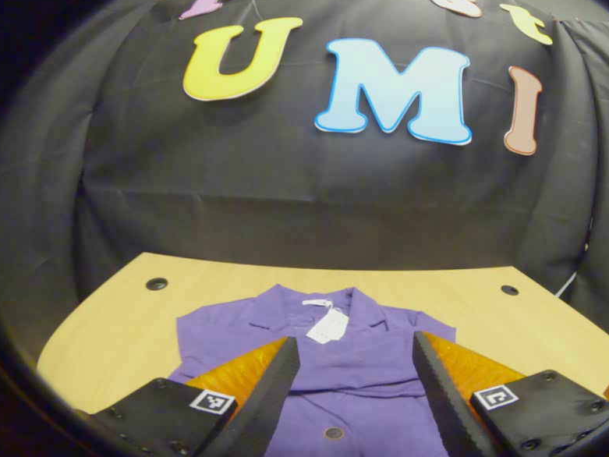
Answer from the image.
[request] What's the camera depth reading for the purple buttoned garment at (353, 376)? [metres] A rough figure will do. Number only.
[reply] 0.26
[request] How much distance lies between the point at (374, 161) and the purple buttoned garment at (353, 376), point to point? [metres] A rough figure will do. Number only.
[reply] 0.48
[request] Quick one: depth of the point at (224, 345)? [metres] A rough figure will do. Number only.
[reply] 0.31
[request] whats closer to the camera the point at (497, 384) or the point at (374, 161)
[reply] point at (497, 384)
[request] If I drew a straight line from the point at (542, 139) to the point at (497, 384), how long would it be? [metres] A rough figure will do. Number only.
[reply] 0.76
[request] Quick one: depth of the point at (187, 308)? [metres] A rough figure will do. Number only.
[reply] 0.43
